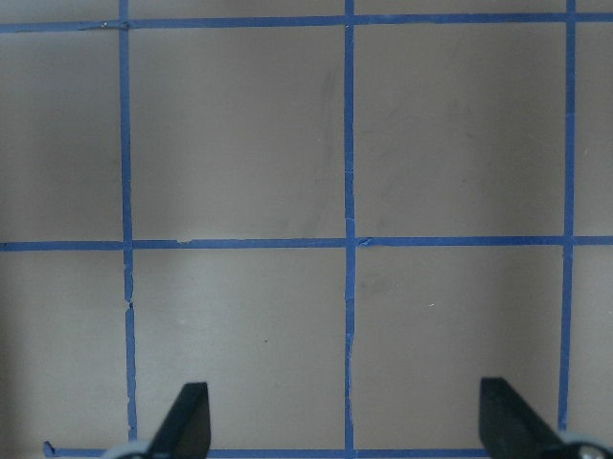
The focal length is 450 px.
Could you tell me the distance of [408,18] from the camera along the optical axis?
47.3 centimetres

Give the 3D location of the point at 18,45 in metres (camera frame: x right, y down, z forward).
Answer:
(-0.314, -0.202, 0.480)

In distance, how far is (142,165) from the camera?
1.588 ft

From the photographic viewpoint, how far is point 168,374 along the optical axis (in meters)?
0.49

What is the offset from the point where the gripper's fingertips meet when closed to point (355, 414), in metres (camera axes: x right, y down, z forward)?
(0.041, 0.146, 0.333)

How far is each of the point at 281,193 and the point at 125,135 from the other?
180 millimetres

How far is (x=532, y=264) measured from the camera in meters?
0.48

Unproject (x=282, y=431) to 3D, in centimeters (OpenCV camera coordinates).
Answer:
(-2.9, 22.4, 49.5)

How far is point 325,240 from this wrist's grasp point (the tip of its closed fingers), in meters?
0.33

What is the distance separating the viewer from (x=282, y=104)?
479 millimetres

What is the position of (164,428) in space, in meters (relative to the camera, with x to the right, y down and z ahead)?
(-0.038, 0.052, 0.116)

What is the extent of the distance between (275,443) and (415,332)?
0.654ft

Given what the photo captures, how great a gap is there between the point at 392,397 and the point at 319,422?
3.36 inches

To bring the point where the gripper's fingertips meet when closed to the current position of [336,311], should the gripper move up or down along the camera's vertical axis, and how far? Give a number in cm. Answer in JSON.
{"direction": "down", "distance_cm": 3.0}

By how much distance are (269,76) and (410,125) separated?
160 millimetres

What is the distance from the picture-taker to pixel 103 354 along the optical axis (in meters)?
0.49

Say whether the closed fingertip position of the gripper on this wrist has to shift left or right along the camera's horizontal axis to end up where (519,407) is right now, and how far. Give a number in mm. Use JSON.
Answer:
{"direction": "right", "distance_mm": 47}

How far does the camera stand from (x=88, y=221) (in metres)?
0.49

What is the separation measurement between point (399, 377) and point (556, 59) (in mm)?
382

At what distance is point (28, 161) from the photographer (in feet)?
1.59

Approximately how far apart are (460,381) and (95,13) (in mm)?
564

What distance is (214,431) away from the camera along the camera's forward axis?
496 millimetres
